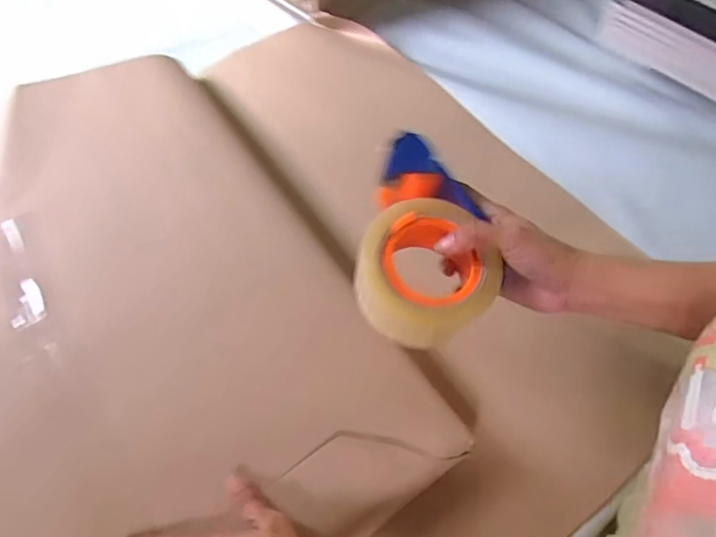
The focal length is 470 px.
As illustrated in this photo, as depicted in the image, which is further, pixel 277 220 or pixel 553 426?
pixel 277 220

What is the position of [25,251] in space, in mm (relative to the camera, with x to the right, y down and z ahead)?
(-346, -18, 493)

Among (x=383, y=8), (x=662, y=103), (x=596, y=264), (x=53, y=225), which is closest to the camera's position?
(x=596, y=264)

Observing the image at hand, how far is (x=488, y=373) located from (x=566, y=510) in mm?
138

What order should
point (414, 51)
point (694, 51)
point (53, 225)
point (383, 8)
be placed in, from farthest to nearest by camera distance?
1. point (383, 8)
2. point (414, 51)
3. point (694, 51)
4. point (53, 225)

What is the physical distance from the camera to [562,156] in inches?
25.08

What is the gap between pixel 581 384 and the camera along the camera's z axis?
1.505 ft

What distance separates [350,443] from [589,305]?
0.22 meters

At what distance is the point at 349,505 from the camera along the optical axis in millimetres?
386

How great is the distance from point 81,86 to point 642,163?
739mm

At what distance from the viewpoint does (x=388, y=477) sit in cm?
39.5

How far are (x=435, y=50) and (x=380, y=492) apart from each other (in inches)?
25.89

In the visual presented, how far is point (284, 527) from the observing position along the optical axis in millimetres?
348

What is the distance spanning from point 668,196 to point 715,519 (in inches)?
20.35

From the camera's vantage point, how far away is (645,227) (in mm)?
603

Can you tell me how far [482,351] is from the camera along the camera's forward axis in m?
0.48

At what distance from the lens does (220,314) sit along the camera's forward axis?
49.0 centimetres

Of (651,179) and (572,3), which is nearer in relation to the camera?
(651,179)

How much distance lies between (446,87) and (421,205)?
1.358 ft

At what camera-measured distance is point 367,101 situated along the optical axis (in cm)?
69.0

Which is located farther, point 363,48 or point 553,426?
point 363,48

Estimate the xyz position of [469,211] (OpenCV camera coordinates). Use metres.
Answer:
(0.088, -0.046, 0.376)

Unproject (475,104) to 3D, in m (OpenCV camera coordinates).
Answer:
(0.171, -0.238, 0.690)
